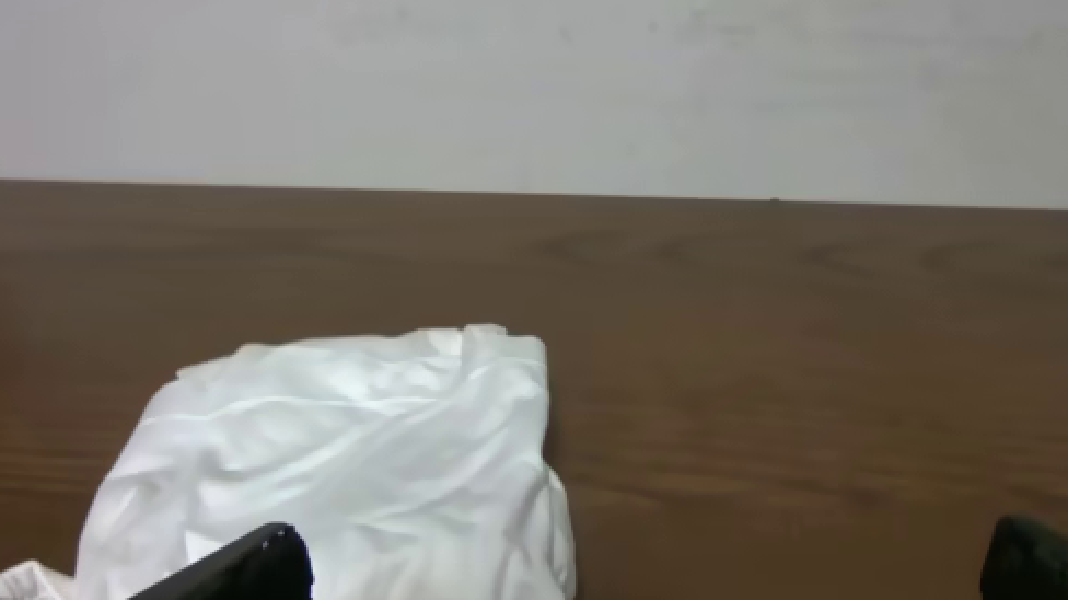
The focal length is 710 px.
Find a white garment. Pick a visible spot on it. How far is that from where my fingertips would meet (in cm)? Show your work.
Where the fingertips would meet: at (626, 556), depth ≈ 9.5 cm
White garment: at (362, 439), depth ≈ 28.0 cm
Forward = object depth − fingertip depth = 28.0 − 9.5 = 18.5 cm
Right of the fingertips ≈ -10.6 cm
Down from the fingertips ≈ 1.9 cm
Total distance = √(forward² + right² + down²) = √(18.5² + (-10.6)² + 1.9²) = 21.4 cm
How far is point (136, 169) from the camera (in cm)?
59.7
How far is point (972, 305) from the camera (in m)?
0.487
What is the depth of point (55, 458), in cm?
32.7
